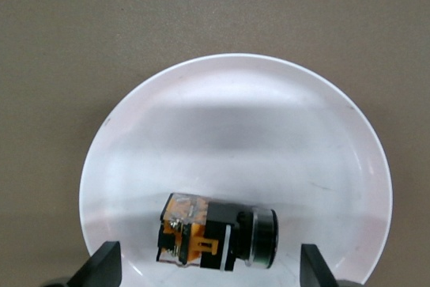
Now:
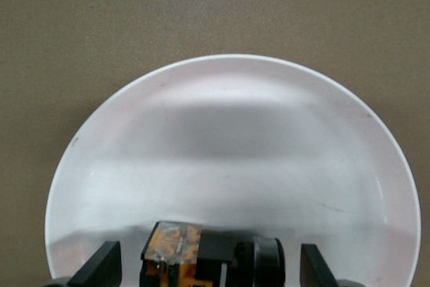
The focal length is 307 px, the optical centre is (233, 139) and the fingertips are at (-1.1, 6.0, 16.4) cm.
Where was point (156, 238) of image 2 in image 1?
[171, 205]
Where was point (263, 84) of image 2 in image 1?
[265, 80]
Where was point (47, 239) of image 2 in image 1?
[82, 213]
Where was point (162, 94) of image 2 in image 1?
[179, 85]
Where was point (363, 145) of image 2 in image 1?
[347, 133]
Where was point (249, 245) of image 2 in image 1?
[249, 213]
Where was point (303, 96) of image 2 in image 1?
[298, 90]
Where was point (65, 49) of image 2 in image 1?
[98, 44]
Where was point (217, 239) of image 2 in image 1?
[222, 208]
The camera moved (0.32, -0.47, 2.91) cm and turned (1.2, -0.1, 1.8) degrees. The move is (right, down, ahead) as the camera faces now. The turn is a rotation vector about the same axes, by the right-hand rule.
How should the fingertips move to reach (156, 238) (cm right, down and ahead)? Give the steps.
Match in image 1: (171, 205)
Lens distortion: small
With the camera's turn undone = (171, 205) rotated by (-1.2, 0.1, -1.8) degrees = (173, 214)
Shift in y = 214 − 238 = -24 px
Pixels from centre = 214 − 139 = 75 px
Depth = (focal length × move down − pixels from centre × move ahead) ÷ shift = (307 × (-0.47) − 75 × 2.91) ÷ (-24) = (-144.29 − 218.25) ÷ (-24) = -362.54 ÷ (-24) = 15.1 cm
Right of the camera = (x − centre x) × depth ÷ focal length = (156 − 233) × 15.1 ÷ 307 = -3.8 cm
Down from the camera = (y − centre y) × depth ÷ focal length = (238 − 139) × 15.1 ÷ 307 = 4.9 cm
From the fingertips = (right, down, depth) − fingertips = (-3.8, 4.9, 15.1) − (-1.1, 6.0, 16.4) = (-2.7, -1.1, -1.3) cm
Between the fingers? maybe
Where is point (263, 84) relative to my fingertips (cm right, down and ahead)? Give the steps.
Match in image 1: (265, 80)
Lens distortion: small
With the camera's turn undone = (265, 80) rotated by (-1.2, 0.1, -1.8) degrees = (264, 86)
Shift in y = 86 − 84 = 2 px, too small to triangulate
Depth by eye ≈ 15.0 cm
Right of the camera = (x − centre x) × depth ÷ focal length = (263 − 233) × 15.0 ÷ 307 = 1.5 cm
Down from the camera = (y − centre y) × depth ÷ focal length = (84 − 139) × 15.0 ÷ 307 = -2.7 cm
From the fingertips = (right, down, depth) − fingertips = (1.5, -2.7, 15.0) − (-1.1, 6.0, 16.4) = (2.6, -8.7, -1.4) cm
Between the fingers? no
